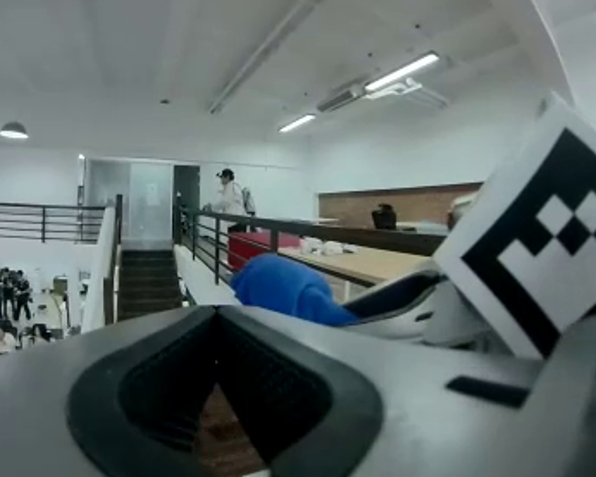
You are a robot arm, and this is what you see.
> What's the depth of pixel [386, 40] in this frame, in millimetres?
Pixel [386, 40] sits about 3174 millimetres away.
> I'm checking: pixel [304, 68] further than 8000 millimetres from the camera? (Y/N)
N
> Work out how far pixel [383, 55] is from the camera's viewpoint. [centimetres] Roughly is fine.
I'd estimate 359 centimetres.
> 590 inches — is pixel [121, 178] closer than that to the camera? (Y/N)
Y
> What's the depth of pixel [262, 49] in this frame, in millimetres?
Roughly 3113 millimetres.
